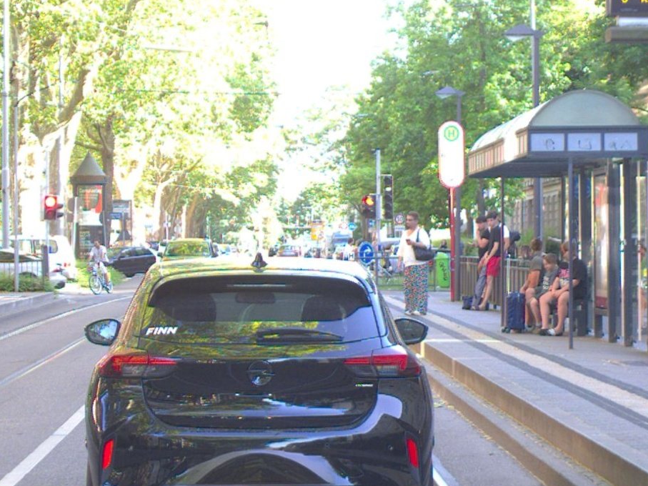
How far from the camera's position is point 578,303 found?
3200cm

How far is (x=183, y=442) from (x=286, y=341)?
66 centimetres

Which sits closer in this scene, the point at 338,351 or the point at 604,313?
the point at 338,351

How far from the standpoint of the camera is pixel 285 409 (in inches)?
437

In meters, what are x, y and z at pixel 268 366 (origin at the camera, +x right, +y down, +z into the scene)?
(-0.25, 0.56, 11.21)

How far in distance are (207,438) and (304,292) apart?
91 cm

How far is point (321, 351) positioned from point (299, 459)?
0.52 m

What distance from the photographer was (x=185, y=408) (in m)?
11.2

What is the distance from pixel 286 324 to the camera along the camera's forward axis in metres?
11.4

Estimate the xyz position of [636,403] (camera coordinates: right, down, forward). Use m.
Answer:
(2.32, 1.18, 18.22)

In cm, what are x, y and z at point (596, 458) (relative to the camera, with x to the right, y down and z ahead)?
(169, 133, 1525)

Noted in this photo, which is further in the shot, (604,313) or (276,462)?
(604,313)

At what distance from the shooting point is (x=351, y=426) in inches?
438

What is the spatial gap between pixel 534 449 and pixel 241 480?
6.21 m

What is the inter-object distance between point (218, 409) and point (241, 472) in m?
0.34

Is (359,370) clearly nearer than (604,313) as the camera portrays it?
Yes

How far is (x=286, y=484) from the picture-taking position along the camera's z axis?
1107 centimetres

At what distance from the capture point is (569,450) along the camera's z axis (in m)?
16.2

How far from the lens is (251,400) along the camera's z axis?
11.1 m

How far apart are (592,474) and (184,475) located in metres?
4.24

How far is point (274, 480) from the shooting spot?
36.2 feet
